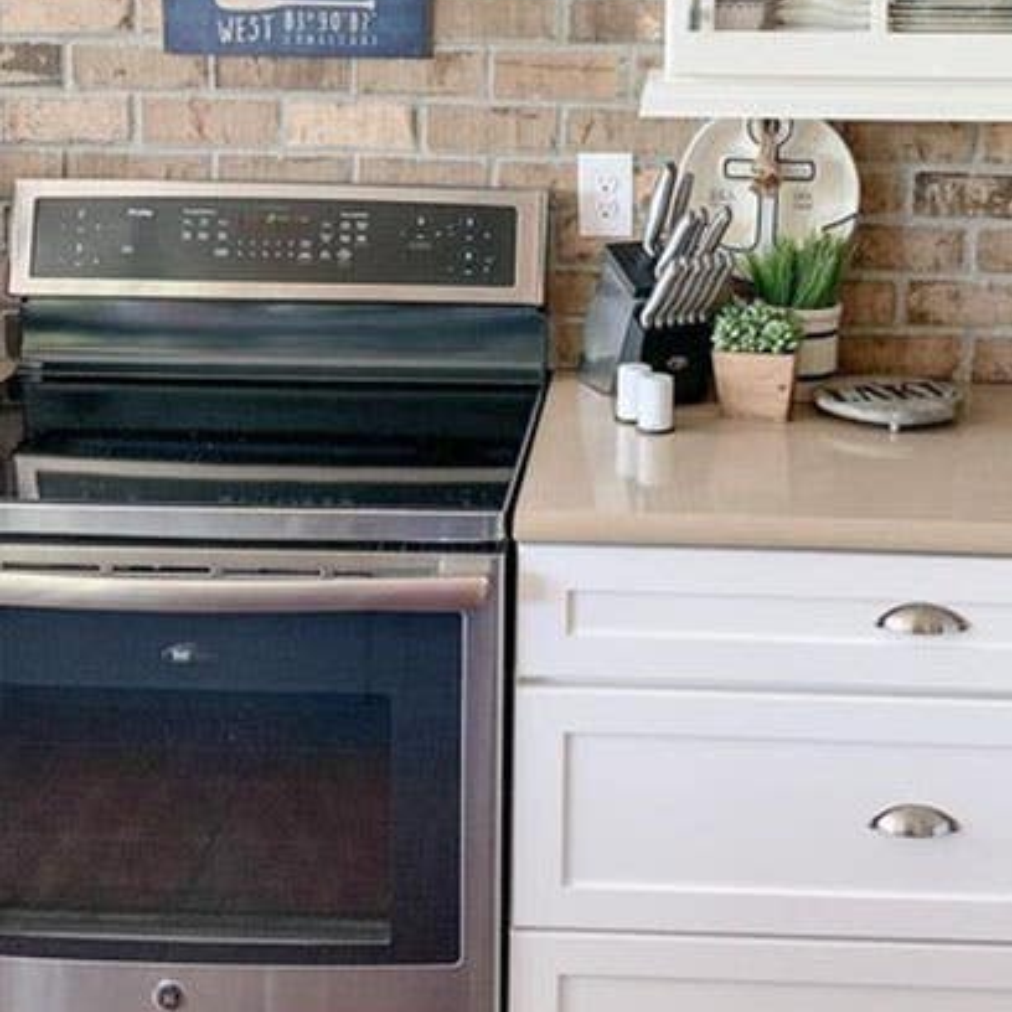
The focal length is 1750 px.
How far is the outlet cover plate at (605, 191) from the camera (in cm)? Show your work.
Edge pixels: (605, 151), (605, 242)
Physical size ≈ 12.2 cm
Size in the image = 242 - 151 = 91 px
Depth = focal length · physical size / size in the image = 1750 · 12.2 / 91 = 234.6 cm
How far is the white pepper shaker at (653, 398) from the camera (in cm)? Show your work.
Edge pixels: (656, 372), (655, 434)
Physical size ≈ 7.4 cm
Size in the image = √((656 - 655)² + (434 - 372)²) = 62 px
Depth = focal length · physical size / size in the image = 1750 · 7.4 / 62 = 208.9 cm
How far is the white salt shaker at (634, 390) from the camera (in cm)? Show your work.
Edge pixels: (636, 362), (620, 423)
Physical size ≈ 7.6 cm
Size in the image = √((636 - 620)² + (423 - 362)²) = 63 px
Depth = focal length · physical size / size in the image = 1750 · 7.6 / 63 = 211.1 cm
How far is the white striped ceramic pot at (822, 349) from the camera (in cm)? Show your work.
Edge pixels: (818, 308), (819, 383)
Physical size ≈ 9.7 cm
Size in the image = √((819 - 818)² + (383 - 308)²) = 75 px
Depth = focal length · physical size / size in the image = 1750 · 9.7 / 75 = 226.3 cm
